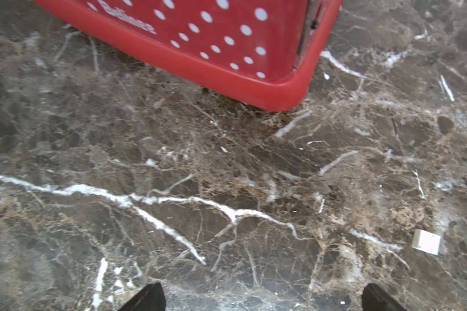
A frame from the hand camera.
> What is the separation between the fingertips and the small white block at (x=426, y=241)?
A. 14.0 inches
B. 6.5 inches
B. 6.5 inches
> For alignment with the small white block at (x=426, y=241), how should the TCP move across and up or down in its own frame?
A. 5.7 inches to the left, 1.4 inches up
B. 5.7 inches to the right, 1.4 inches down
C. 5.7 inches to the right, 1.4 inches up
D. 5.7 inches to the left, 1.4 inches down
B. 5.7 inches to the right, 1.4 inches down
